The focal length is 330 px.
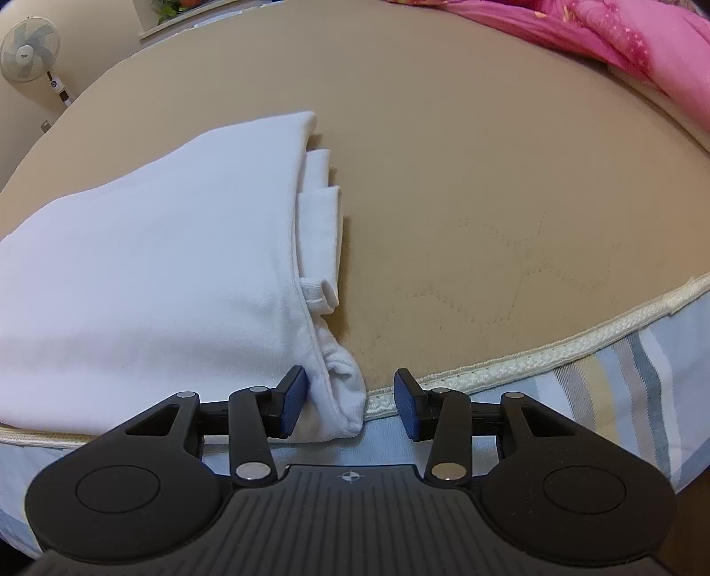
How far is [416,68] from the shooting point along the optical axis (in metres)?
0.389

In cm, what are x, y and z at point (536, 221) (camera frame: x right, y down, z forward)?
(13.9, -5.9, 22.4)

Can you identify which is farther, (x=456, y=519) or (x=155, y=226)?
(x=155, y=226)

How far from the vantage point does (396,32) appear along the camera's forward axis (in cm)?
51.3

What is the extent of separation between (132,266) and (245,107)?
0.863ft

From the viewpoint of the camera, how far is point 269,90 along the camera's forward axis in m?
0.381

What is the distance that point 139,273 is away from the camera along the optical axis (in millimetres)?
213

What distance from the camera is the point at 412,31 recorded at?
0.515 meters

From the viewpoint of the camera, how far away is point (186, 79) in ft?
1.603

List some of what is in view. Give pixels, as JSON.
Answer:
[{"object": "striped sheet", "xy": [644, 368]}, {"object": "standing fan", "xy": [31, 49]}]

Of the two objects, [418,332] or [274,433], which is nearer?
[274,433]

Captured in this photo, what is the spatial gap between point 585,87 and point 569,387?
21.04 inches

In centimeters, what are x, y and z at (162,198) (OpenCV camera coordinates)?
(-17.3, -9.0, 25.3)

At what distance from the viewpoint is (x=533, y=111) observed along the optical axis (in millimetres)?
316

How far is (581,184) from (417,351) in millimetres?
230

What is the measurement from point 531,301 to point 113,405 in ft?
0.864

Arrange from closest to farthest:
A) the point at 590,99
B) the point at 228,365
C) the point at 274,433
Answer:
the point at 274,433 < the point at 228,365 < the point at 590,99

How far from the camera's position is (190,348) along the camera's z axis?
160mm
